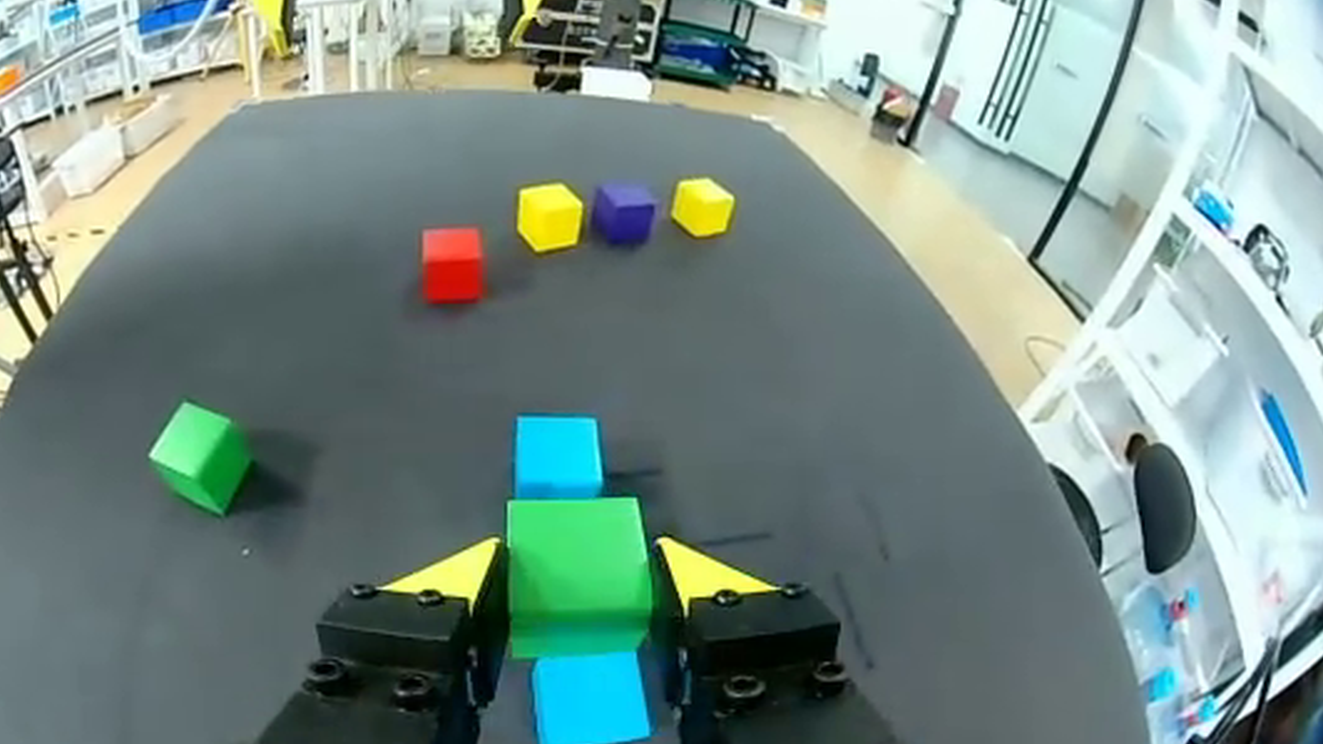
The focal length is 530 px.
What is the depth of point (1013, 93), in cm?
252.4
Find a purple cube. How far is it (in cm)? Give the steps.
Position in the image: (625, 212)
Opposite edges: (620, 246), (627, 184)
Apparent size = sqrt((627 - 620)**2 + (246 - 184)**2) = 62 px
Real size ~ 4.2 cm
Depth = focal length * real size / apparent size = 530 * 4.2 / 62 = 35.9 cm
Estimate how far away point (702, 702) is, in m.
0.061
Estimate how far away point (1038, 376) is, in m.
1.662
